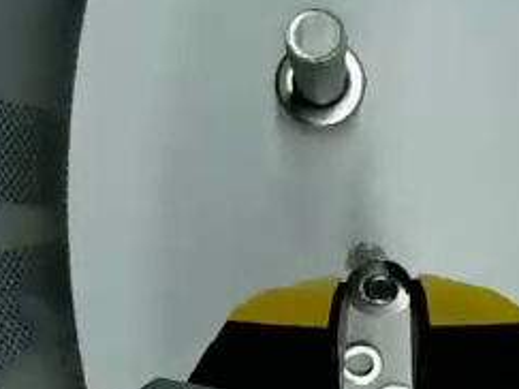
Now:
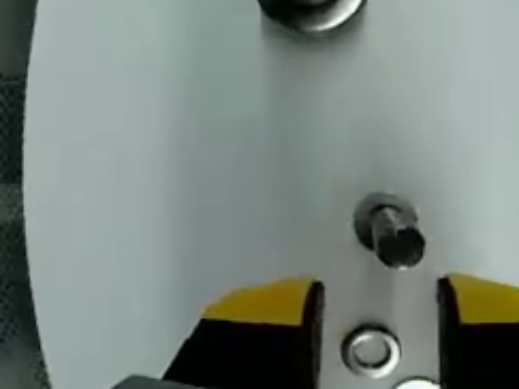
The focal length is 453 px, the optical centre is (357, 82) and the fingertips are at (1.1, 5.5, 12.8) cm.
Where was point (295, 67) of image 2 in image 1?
[302, 152]
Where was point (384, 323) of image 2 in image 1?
[367, 338]
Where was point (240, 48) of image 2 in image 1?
[257, 132]
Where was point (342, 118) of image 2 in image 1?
[340, 194]
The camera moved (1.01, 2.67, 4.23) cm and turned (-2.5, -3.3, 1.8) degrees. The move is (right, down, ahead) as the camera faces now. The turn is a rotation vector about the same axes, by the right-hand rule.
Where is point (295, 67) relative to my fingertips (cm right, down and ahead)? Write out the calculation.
Match in image 1: (302, 152)
Lens distortion: small
With the camera's turn undone = (302, 152) rotated by (2.5, 3.3, -1.8) degrees = (330, 133)
Parallax in y = 133 − 67 = 66 px
Pixels from centre = 133 − 82 = 51 px
Depth = (focal length × move down − pixels from centre × move ahead) ÷ parallax = (453 × 2.67 − 51 × 4.23) ÷ 66 = (1209.51 − 215.73) ÷ 66 = 993.78 ÷ 66 = 15.1 cm
Right of the camera = (x − centre x) × depth ÷ focal length = (295 − 357) × 15.1 ÷ 453 = -2.1 cm
Down from the camera = (y − centre y) × depth ÷ focal length = (67 − 82) × 15.1 ÷ 453 = -0.5 cm
From the fingertips = (right, down, depth) − fingertips = (-2.1, -0.5, 15.1) − (1.1, 5.5, 12.8) = (-3.2, -6.0, 2.3) cm
Between the fingers? no
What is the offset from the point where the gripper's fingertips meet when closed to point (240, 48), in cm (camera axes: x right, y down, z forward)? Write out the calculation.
Match in image 1: (257, 132)
Lens distortion: small
With the camera's turn undone = (257, 132) rotated by (2.5, 3.3, -1.8) degrees = (286, 114)
Parallax in y = 114 − 48 = 66 px
Pixels from centre = 114 − 82 = 32 px
Depth = (focal length × move down − pixels from centre × move ahead) ÷ parallax = (453 × 2.67 − 32 × 4.23) ÷ 66 = (1209.51 − 135.36) ÷ 66 = 1074.15 ÷ 66 = 16.3 cm
Right of the camera ≈ -4.4 cm
Down from the camera ≈ -1.3 cm
From the fingertips = (right, down, depth) − fingertips = (-4.4, -1.3, 16.3) − (1.1, 5.5, 12.8) = (-5.5, -6.8, 3.5) cm
Between the fingers? no
